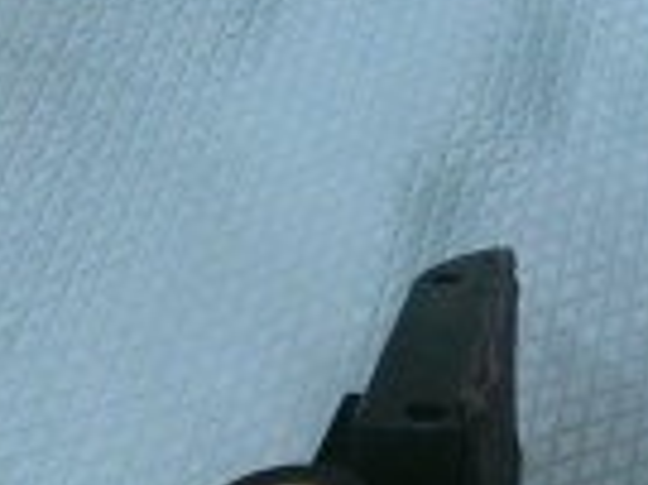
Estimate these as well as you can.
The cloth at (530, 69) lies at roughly 6 inches from the camera.
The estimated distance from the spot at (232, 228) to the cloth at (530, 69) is 2 inches.
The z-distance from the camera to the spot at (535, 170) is 5 inches.
